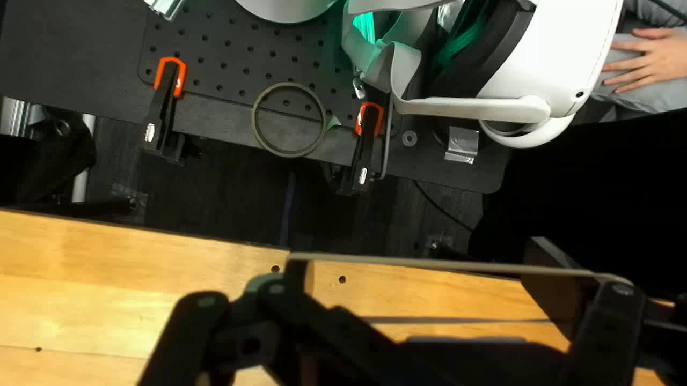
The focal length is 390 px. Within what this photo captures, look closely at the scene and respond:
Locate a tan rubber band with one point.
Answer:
(451, 264)

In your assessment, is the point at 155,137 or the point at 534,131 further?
the point at 155,137

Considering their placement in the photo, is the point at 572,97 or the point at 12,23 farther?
the point at 12,23

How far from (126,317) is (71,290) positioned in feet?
0.21

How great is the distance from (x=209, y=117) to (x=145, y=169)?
90.1 cm

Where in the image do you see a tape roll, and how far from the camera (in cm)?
[288, 153], 45.0 cm

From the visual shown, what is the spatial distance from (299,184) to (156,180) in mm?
439

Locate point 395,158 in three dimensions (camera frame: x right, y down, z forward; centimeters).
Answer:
(6.0, -4.4, 47.5)

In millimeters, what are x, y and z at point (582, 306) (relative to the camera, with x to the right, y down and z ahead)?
(73, 35, 121)

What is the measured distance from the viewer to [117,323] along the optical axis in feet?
1.43

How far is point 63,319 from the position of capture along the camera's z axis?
0.43 meters

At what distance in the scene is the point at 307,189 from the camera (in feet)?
4.17

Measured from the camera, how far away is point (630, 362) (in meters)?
0.08

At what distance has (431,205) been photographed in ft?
4.36

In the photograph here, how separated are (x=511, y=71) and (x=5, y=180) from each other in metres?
1.13

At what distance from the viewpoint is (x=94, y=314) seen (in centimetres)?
43.3

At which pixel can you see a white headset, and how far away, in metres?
[547, 64], 0.289 metres

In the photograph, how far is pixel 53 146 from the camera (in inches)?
41.79

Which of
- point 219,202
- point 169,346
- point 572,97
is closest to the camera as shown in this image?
point 169,346

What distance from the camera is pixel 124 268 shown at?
0.43 m
